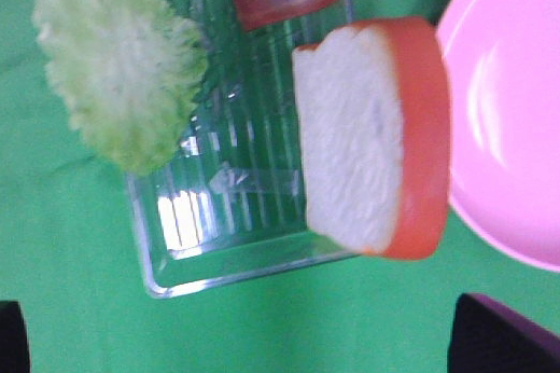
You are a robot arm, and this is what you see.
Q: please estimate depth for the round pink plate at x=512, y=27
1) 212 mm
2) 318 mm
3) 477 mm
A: 2
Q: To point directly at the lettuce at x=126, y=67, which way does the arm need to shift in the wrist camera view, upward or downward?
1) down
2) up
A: 2
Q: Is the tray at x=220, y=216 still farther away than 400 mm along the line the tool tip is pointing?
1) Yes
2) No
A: 2
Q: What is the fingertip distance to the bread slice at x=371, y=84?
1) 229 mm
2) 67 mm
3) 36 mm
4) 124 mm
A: 4
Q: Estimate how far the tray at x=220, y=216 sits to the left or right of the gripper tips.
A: 8 mm to the left
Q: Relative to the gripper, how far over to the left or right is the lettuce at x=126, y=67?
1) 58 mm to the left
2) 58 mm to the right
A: 1
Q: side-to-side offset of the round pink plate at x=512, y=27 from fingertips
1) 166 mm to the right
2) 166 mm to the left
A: 1
